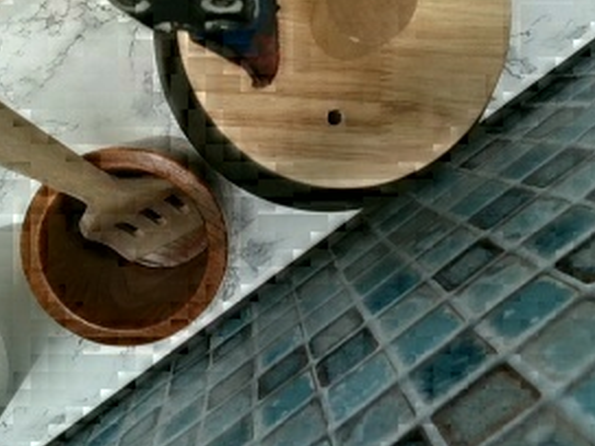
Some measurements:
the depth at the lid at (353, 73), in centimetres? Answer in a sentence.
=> The z-distance from the camera to the lid at (353, 73) is 28.5 centimetres.
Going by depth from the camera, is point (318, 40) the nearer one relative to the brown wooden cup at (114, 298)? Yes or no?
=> yes
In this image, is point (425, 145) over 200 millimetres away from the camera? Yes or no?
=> yes
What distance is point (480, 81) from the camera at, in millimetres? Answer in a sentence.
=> Along the camera's viewing axis, point (480, 81) is 288 millimetres out.
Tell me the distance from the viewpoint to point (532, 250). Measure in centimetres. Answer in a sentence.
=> The camera sees point (532, 250) at a depth of 27.2 centimetres.
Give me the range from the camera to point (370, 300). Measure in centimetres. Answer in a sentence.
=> The distance between the lens and point (370, 300) is 34.0 centimetres.
